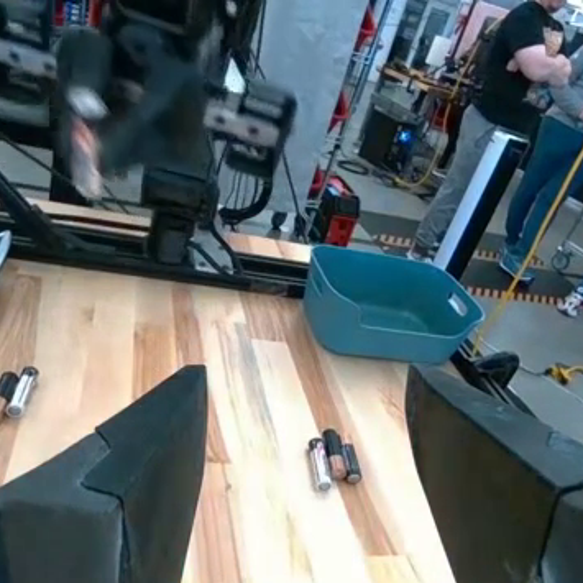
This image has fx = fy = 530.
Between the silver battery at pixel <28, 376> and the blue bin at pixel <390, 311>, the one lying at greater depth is the blue bin.
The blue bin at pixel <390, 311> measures 0.210 metres across.
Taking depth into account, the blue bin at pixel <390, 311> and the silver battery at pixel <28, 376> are 0.483 metres apart.
